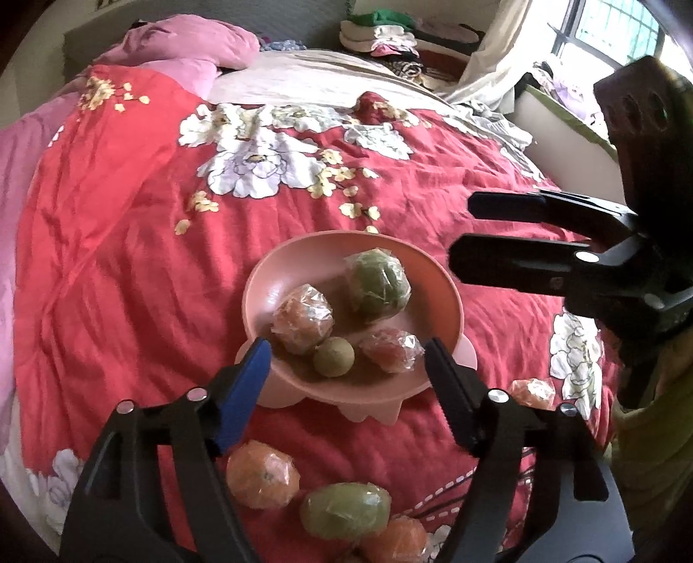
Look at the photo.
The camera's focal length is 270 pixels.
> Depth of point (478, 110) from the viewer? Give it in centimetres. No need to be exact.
about 128 centimetres
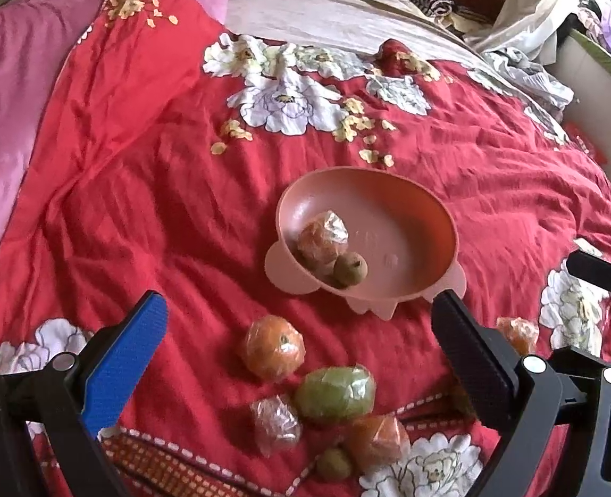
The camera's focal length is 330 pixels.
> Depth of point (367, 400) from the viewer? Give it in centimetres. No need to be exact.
about 19 centimetres
